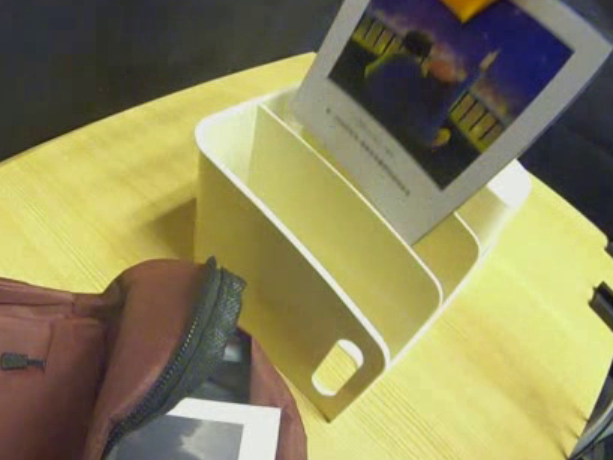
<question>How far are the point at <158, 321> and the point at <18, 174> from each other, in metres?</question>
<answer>They're about 0.487 metres apart.</answer>
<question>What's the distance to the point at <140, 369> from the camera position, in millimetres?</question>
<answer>The camera is 142 millimetres from the point at <140, 369>.</answer>
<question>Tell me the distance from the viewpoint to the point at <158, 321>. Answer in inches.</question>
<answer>6.3 inches or so.</answer>
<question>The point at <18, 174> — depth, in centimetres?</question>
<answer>It's roughly 52.2 centimetres from the lens.</answer>
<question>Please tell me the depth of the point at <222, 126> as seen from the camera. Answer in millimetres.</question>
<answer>I'd estimate 399 millimetres.</answer>
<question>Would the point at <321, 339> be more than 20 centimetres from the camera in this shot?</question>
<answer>Yes.</answer>
